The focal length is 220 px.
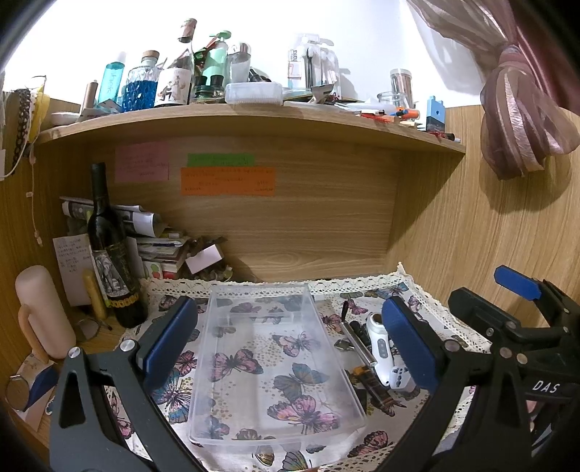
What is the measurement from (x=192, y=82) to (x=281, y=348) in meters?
0.43

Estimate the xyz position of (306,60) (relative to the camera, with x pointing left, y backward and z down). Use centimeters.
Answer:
(-3.4, -35.7, -35.8)

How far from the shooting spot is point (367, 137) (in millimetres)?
356

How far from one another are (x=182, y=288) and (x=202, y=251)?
3.32 inches

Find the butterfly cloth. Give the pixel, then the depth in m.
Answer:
(170,395), 0.196 m

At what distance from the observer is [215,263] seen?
1.519 ft

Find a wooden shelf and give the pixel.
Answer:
(253, 123)

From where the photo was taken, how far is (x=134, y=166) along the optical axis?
39.3cm

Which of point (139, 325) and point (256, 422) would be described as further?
point (139, 325)

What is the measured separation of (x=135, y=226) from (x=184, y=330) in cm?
34.0

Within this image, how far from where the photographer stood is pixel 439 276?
0.38 meters

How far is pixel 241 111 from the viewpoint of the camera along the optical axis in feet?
0.74

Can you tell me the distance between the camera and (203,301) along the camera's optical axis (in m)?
0.40

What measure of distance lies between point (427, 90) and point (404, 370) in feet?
2.00

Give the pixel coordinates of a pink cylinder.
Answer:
(43, 309)

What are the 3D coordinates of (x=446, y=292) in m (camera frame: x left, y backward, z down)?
(-0.316, -0.361, 0.117)

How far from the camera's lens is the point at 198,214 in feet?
1.52

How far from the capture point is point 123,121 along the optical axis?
193 mm

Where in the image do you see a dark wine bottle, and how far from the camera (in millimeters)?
[110, 254], 266 millimeters

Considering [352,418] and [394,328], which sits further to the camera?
[352,418]

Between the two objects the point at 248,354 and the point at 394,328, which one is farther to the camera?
the point at 248,354

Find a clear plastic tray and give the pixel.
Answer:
[214, 367]
